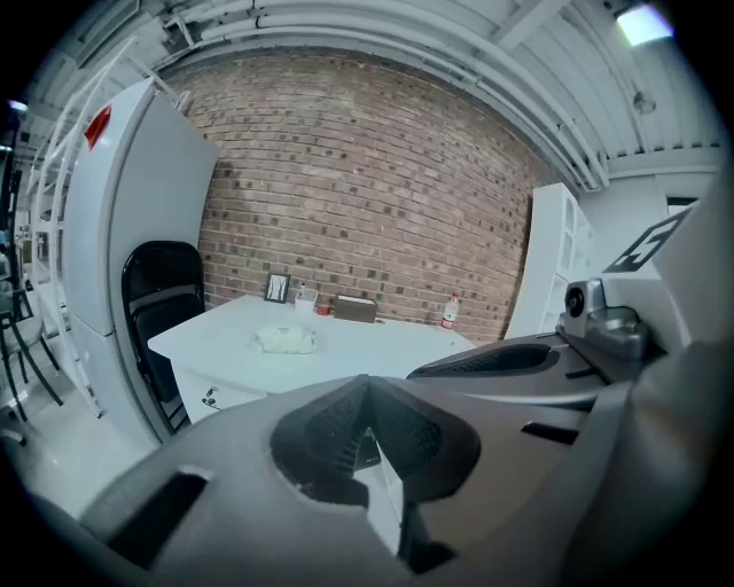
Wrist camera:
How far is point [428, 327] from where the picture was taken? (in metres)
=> Around 0.965 m
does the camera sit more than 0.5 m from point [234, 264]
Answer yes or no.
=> Yes
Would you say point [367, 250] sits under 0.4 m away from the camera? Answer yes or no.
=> No
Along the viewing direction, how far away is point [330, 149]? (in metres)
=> Around 0.750 m
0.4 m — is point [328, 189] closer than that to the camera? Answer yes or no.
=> No
